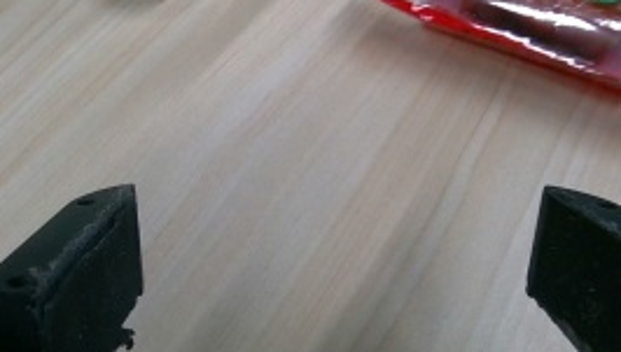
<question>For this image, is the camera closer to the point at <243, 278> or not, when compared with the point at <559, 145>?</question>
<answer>Yes.</answer>
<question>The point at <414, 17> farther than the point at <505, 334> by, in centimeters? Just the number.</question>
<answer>4.7</answer>
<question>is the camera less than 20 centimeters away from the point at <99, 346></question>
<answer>Yes.</answer>
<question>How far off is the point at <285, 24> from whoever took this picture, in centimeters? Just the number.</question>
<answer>17.5</answer>
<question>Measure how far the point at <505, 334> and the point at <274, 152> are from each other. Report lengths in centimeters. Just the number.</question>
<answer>8.1</answer>
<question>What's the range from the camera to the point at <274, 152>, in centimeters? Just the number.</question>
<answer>15.3</answer>
